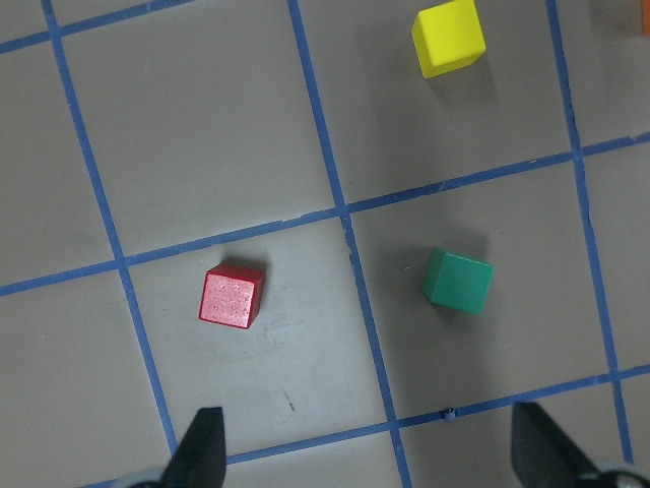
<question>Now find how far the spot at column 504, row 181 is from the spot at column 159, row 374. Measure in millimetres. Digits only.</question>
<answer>410</answer>
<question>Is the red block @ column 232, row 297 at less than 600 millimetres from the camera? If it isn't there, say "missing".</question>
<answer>Yes</answer>
